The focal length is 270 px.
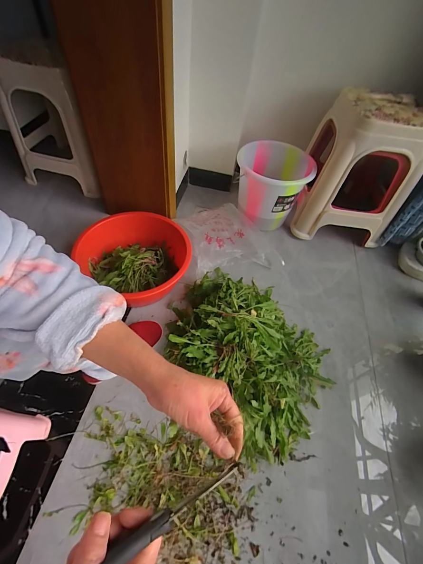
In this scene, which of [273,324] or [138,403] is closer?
[138,403]

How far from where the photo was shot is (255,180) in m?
0.95

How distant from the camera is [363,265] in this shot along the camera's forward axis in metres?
1.11

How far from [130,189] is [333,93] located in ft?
2.84

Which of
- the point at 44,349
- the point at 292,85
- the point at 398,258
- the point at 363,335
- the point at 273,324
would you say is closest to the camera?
the point at 44,349

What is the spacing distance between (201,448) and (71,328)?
537 mm

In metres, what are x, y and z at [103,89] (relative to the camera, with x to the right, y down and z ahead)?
(-0.320, -0.571, 0.788)

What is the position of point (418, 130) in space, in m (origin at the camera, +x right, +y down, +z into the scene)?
(0.638, -0.469, 0.820)

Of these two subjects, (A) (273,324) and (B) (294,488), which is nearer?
(B) (294,488)

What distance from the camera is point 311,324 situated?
0.91 meters

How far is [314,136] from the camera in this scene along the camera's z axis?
1139mm

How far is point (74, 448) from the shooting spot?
0.65m

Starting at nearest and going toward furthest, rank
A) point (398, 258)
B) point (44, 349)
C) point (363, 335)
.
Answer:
1. point (44, 349)
2. point (363, 335)
3. point (398, 258)

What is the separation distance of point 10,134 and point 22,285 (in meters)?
1.17

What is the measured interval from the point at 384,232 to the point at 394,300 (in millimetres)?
274

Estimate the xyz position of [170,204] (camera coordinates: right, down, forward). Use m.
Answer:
(-0.163, -0.306, 1.050)

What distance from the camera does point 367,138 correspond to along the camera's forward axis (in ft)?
2.76

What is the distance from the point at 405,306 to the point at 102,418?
3.515 feet

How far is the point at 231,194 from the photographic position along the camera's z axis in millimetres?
1260

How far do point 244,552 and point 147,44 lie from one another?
1186mm

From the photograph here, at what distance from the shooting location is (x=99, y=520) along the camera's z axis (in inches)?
8.13

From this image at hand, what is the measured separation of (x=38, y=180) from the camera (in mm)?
1172
